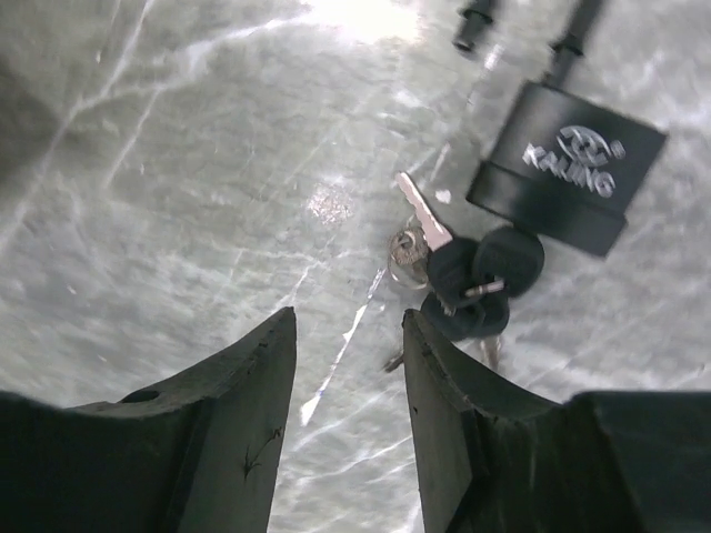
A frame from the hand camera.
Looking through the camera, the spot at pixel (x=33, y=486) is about 0.038 m away.
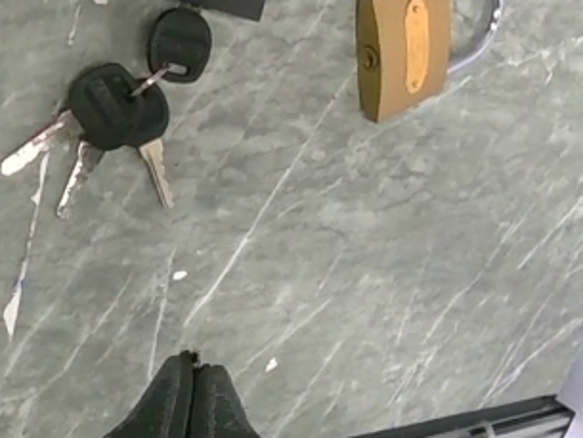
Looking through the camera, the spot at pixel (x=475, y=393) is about 0.651 m away.
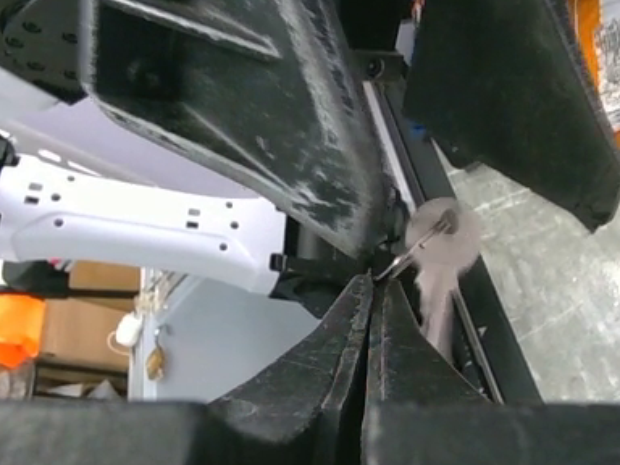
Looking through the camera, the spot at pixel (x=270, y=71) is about 0.113 m away.
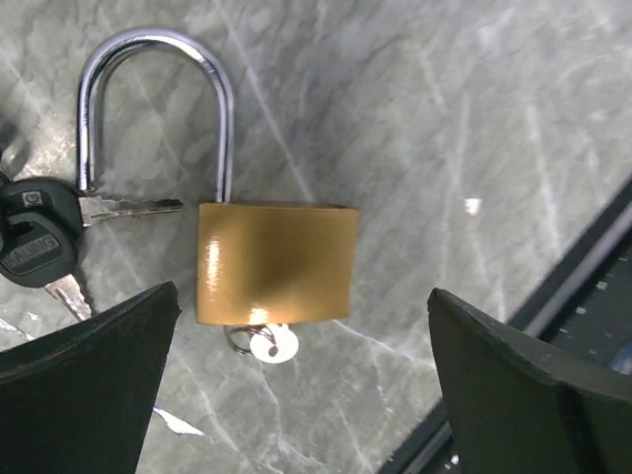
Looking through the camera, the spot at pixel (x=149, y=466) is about 0.199 m away.
